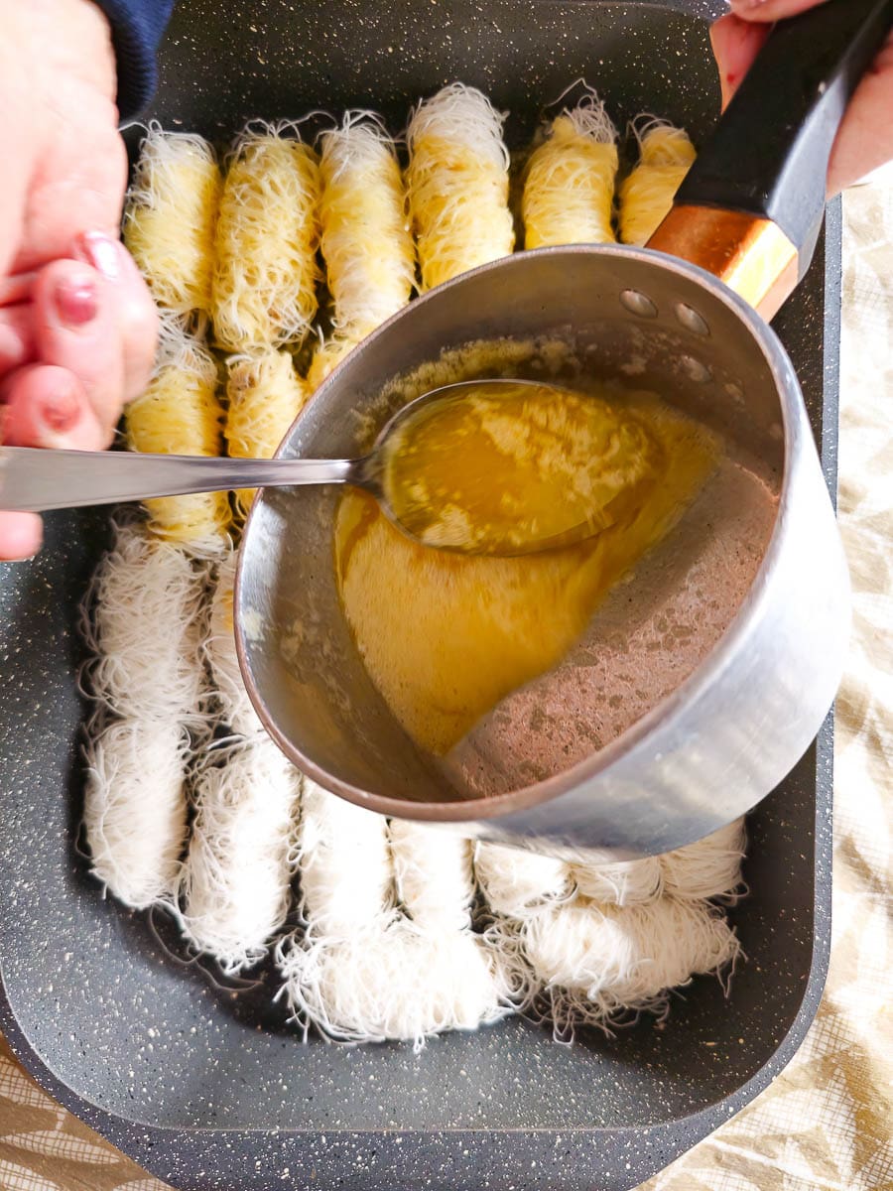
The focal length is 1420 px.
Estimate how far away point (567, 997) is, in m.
0.491
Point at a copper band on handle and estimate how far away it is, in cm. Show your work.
Position in the image: (733, 252)
Edges: (666, 218), (796, 284)
Size in pixels = sqrt((796 - 666)^2 + (284 - 218)^2) = 146 px
Actual size ≈ 3.7 cm
Depth = focal length * actual size / size in pixels = 1420 * 3.7 / 146 = 36.0 cm
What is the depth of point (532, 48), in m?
0.508
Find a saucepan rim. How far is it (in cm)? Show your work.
Position in the image: (662, 707)
Edges: (381, 811), (752, 311)
Size in pixels = sqrt((752 - 381)^2 + (811 - 311)^2) = 623 px
Actual size ≈ 13.2 cm
Depth = focal length * actual size / size in pixels = 1420 * 13.2 / 623 = 30.1 cm
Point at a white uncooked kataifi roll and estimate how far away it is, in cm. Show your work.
Position in the image: (239, 853)
Edges: (225, 970), (261, 733)
Size in pixels = sqrt((261 - 225)^2 + (970 - 733)^2) = 240 px
Actual size ≈ 8.2 cm
Depth = focal length * actual size / size in pixels = 1420 * 8.2 / 240 = 48.5 cm
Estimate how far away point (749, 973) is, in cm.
47.7
